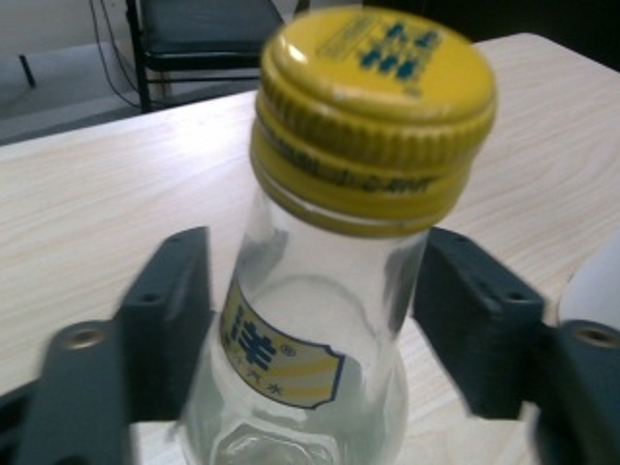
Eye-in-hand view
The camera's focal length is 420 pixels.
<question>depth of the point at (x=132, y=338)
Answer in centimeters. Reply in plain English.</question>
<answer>The distance between the lens and the point at (x=132, y=338) is 6.9 centimetres.</answer>
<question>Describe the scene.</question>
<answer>A clear glass bottle with a yellow cap stands on a pale wood-grain table between two dark gripper fingers. Part of a white object shows at the right edge. A black chair and some cables are in the background.</answer>
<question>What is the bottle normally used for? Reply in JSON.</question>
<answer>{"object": "bottle", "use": "holding a drink"}</answer>
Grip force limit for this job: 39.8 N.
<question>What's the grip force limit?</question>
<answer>39.8 N</answer>
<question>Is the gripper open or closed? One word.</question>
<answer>Open</answer>
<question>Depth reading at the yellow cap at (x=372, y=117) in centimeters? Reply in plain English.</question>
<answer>The yellow cap at (x=372, y=117) sits 5.3 centimetres from the camera.</answer>
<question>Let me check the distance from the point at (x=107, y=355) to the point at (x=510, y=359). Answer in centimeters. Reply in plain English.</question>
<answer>The actual distance between the point at (x=107, y=355) and the point at (x=510, y=359) is close to 6.6 centimetres.</answer>
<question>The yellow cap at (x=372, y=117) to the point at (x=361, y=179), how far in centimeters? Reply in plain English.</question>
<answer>The segment joining the yellow cap at (x=372, y=117) and the point at (x=361, y=179) has a length of 0.8 centimetres.</answer>
